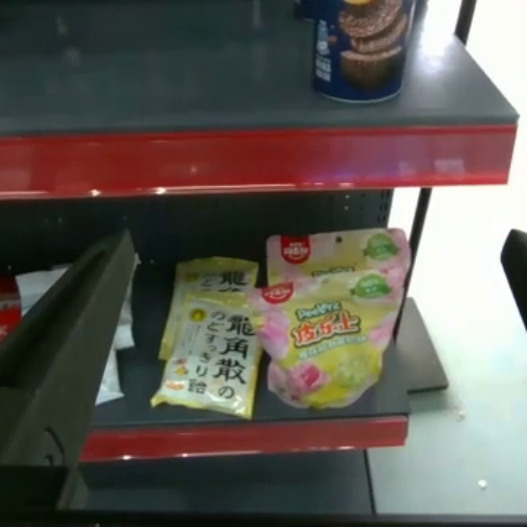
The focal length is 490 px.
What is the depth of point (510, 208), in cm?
181.8
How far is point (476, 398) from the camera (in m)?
1.286
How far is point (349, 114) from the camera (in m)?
0.322
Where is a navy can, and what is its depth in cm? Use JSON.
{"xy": [362, 27], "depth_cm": 30.1}
